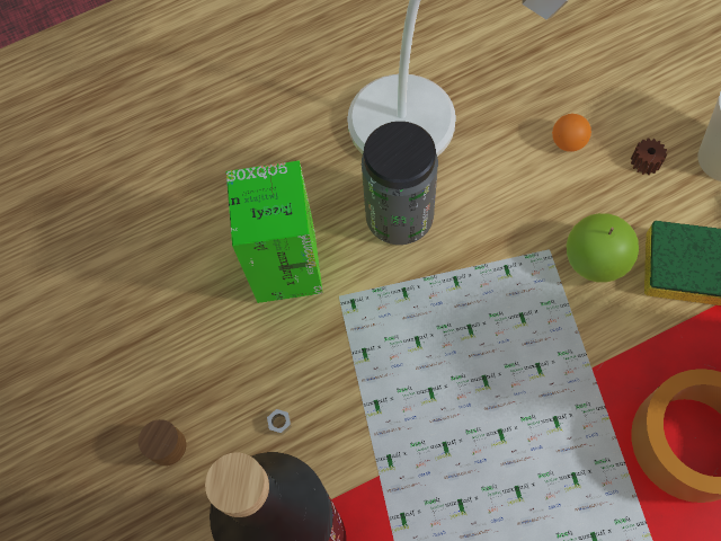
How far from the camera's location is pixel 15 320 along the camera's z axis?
30.45 inches

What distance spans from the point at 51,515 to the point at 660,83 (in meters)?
0.73

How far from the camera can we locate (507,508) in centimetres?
68.1

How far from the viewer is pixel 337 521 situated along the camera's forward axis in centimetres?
58.2

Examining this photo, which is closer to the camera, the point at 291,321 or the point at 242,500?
the point at 242,500

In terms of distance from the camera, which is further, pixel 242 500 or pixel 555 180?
pixel 555 180

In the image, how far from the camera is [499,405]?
28.26 inches

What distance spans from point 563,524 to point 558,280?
0.737 feet

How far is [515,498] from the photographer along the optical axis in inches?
26.94

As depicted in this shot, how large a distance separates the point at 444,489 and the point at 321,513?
8.54 inches

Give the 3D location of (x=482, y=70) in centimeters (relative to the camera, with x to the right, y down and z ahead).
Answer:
(13.3, -21.7, 86.8)

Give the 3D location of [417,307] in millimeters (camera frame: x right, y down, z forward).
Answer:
(54, 35, 760)

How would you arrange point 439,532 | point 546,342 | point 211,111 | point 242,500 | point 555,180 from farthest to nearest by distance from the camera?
1. point 211,111
2. point 555,180
3. point 546,342
4. point 439,532
5. point 242,500

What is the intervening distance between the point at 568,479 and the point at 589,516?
0.112 ft

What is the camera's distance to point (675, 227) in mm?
752

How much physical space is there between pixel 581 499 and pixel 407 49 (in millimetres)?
424

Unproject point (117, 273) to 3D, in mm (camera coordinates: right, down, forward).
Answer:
(-240, 3, 789)

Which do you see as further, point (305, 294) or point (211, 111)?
point (211, 111)

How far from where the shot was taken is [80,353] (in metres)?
0.76

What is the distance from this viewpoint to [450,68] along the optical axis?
871mm

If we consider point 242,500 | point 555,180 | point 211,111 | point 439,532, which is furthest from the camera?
point 211,111

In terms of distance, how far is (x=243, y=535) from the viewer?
46.4 centimetres

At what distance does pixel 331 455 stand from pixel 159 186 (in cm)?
33.3
